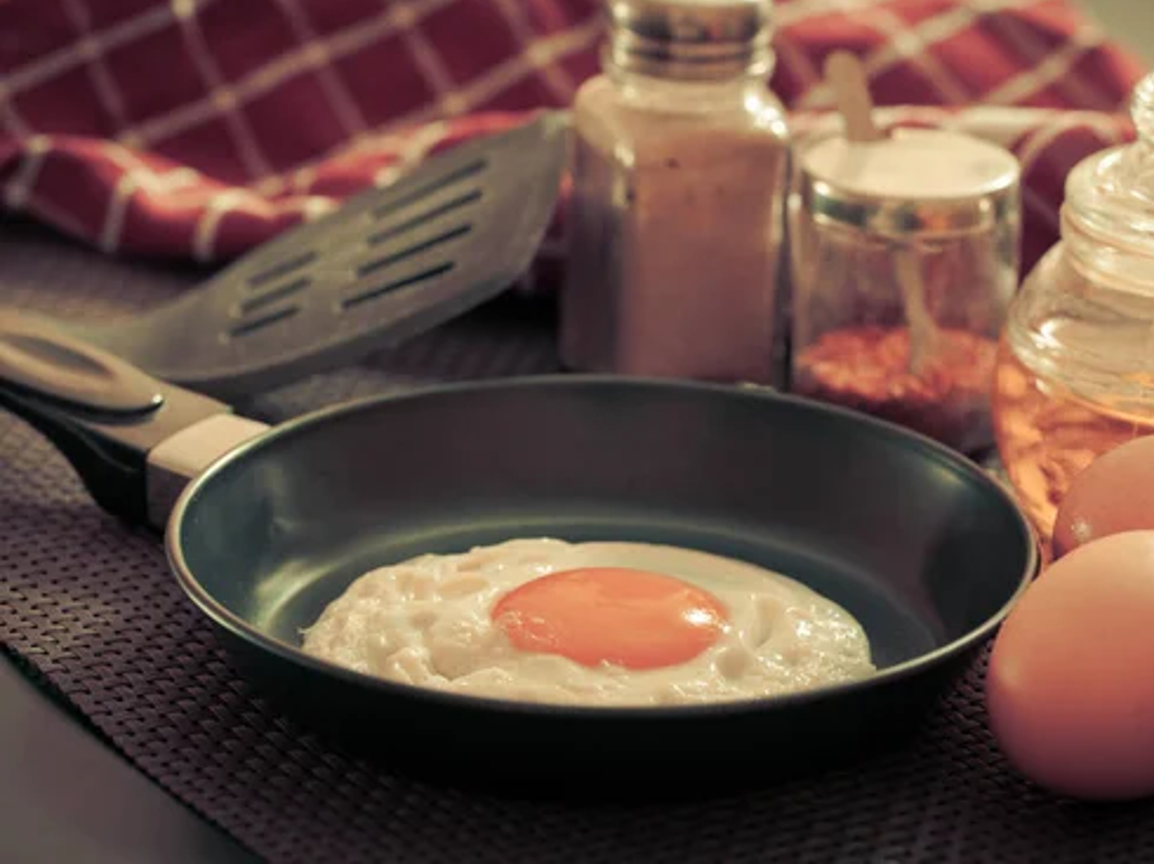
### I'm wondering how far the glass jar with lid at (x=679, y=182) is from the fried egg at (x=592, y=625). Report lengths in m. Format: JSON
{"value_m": 0.148}

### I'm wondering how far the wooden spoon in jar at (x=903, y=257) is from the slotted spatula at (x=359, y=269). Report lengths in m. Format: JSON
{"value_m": 0.122}

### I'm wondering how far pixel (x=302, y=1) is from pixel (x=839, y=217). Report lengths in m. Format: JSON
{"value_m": 0.248}

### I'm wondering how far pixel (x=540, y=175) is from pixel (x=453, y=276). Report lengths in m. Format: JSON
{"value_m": 0.035}

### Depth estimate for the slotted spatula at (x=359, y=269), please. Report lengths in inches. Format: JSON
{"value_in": 28.5}

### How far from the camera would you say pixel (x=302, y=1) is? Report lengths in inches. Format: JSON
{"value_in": 35.3}

